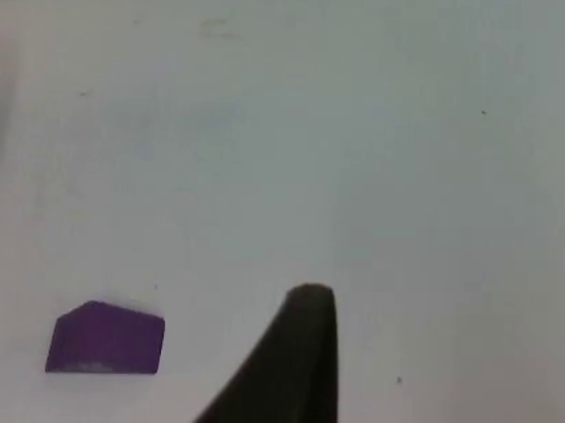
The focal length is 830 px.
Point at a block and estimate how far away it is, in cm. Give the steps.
Pixel: (104, 337)
Opposite edges: (52, 336), (161, 340)
Size in pixels = √((161 - 52)² + (340 - 336)²) = 109 px
True size ≈ 5.7 cm
Distance = focal length · true size / size in pixels = 830 · 5.7 / 109 = 43.4 cm
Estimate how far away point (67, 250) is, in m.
0.468
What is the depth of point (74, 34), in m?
0.556
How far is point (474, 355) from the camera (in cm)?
42.5
